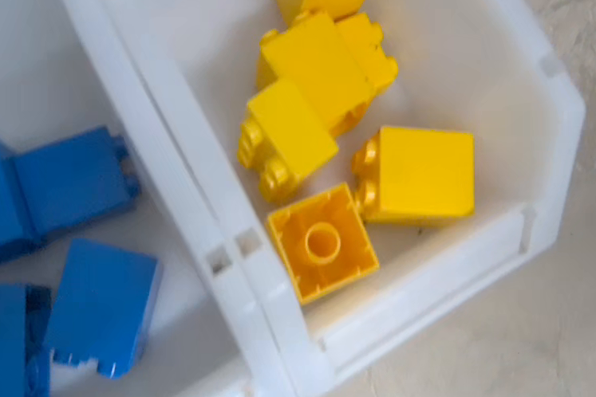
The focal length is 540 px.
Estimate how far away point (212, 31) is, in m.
0.24
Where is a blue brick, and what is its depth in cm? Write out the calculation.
Position in the image: (76, 186)
Endpoints: (63, 140), (91, 221)
Apparent span = √((91 - 63)² + (221 - 140)²) = 86 px
Physical span ≈ 3.2 cm
Distance from the camera = focal length · physical span / apparent span = 540 · 3.2 / 86 = 20.1 cm
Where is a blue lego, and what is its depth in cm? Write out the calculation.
Position in the image: (108, 288)
Endpoints: (57, 297), (149, 322)
Apparent span = √((149 - 57)² + (322 - 297)²) = 95 px
Physical span ≈ 3.3 cm
Distance from the camera = focal length · physical span / apparent span = 540 · 3.3 / 95 = 18.8 cm
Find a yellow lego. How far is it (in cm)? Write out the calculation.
Position in the image: (321, 239)
Endpoints: (304, 199), (341, 286)
Apparent span = √((341 - 304)² + (286 - 199)²) = 95 px
Physical span ≈ 3.2 cm
Distance from the camera = focal length · physical span / apparent span = 540 · 3.2 / 95 = 18.2 cm
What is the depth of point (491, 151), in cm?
21.1
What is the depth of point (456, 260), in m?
0.20
